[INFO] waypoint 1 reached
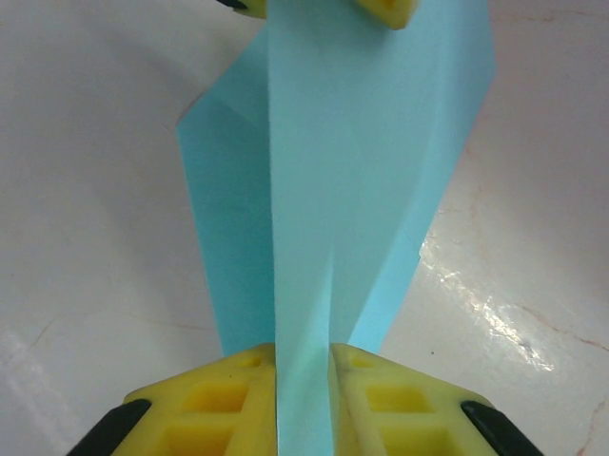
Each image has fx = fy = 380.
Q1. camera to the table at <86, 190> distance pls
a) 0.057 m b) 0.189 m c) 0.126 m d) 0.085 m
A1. c)

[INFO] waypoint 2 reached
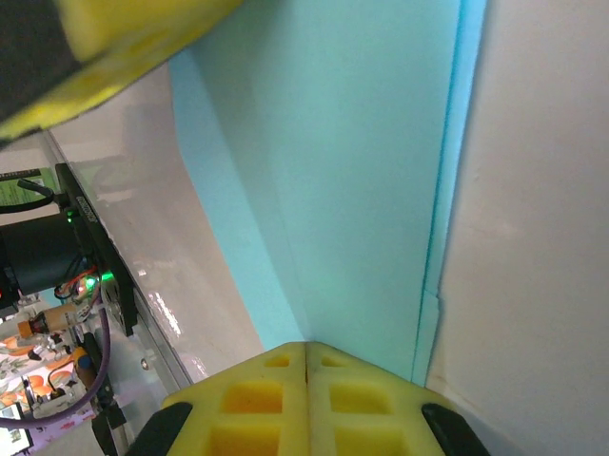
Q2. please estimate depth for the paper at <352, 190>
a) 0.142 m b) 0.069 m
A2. b)

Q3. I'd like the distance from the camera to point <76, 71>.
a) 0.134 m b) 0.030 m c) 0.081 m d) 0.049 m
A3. d)

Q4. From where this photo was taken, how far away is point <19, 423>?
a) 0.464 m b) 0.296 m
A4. b)

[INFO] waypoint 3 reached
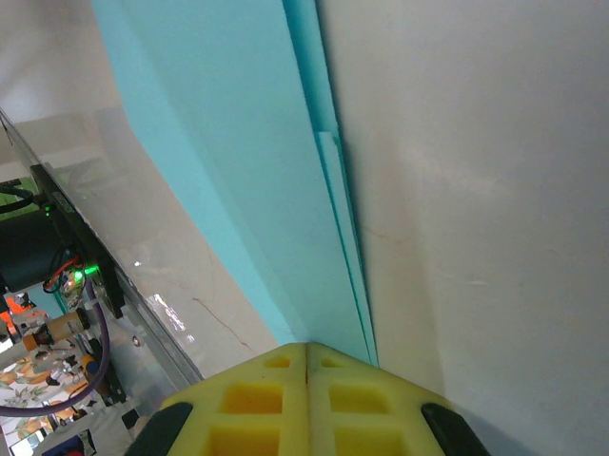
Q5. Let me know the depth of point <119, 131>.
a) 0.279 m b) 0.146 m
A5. b)

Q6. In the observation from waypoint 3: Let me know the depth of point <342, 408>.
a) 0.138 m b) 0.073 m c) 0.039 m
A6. b)

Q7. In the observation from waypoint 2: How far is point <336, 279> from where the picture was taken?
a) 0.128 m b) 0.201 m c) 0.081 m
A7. c)

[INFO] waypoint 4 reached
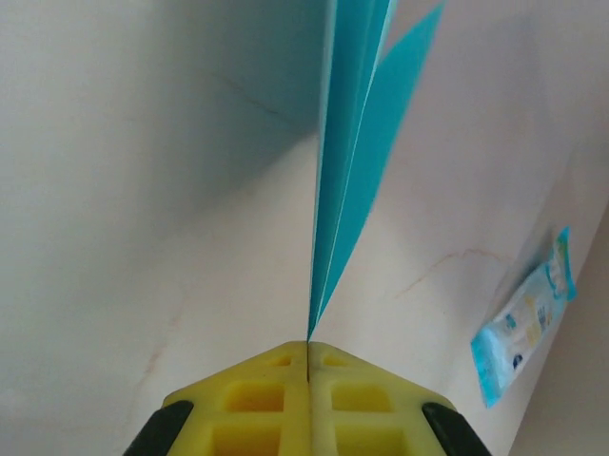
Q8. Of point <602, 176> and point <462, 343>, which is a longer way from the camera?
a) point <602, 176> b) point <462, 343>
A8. a)

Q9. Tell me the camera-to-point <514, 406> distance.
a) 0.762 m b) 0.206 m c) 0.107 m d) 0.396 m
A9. d)

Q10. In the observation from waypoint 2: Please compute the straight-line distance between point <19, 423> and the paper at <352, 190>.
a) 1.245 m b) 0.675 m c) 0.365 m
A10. c)

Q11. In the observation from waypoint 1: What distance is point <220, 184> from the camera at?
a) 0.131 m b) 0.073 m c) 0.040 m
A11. a)

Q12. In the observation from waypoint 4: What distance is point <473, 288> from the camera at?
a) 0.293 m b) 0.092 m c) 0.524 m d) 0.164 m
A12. a)

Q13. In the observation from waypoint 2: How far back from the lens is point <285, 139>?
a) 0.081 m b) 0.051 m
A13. a)

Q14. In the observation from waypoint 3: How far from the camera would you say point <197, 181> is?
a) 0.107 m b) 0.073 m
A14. a)

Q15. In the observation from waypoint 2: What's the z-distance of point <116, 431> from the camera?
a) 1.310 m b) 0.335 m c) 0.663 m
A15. c)

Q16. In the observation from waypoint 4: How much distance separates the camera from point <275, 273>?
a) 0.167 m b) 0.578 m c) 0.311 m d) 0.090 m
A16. a)

